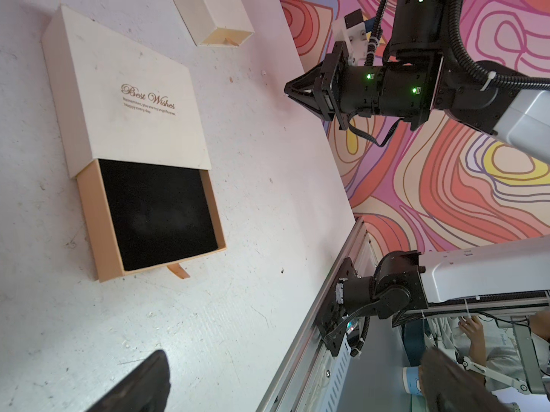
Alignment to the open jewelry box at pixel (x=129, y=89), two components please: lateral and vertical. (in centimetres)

left 11.4; up 8.5

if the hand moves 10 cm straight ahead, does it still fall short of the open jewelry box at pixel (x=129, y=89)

yes

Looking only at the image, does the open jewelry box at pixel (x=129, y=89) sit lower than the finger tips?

no

